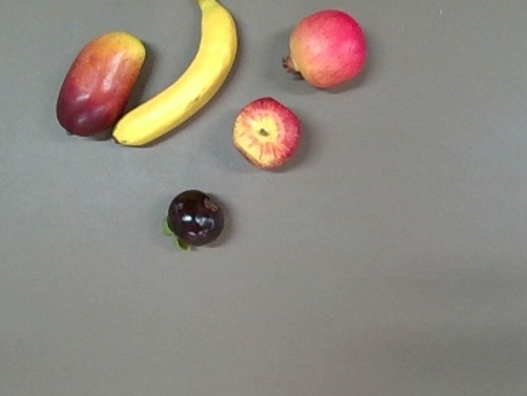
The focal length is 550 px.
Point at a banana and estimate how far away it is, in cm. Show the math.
Location: (160, 114)
Endpoints: (147, 143), (224, 8)
Size in the image = √((224 - 147)² + (143 - 8)²) = 155 px
Real size ≈ 16.5 cm
Depth = focal length · real size / size in the image = 550 · 16.5 / 155 = 58.5 cm
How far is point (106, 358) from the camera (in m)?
0.65
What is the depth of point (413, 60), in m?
0.61
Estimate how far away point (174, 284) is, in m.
0.64
